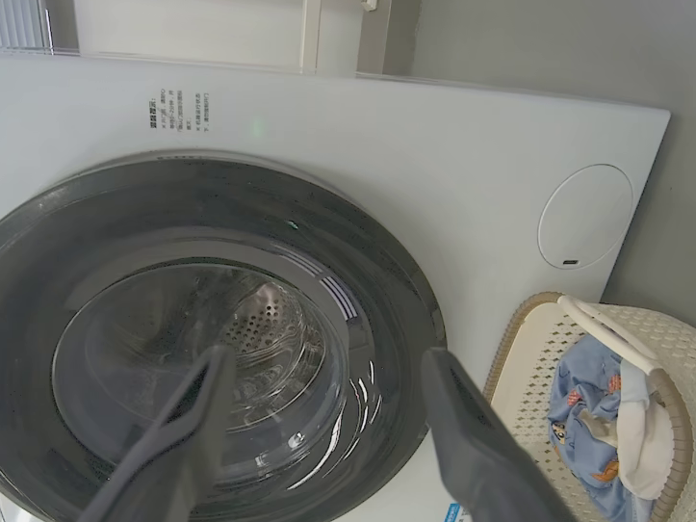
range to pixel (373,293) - 42 cm
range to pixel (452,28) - 93 cm
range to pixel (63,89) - 33 cm
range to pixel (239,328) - 51 cm
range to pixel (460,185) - 44 cm
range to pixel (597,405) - 46 cm
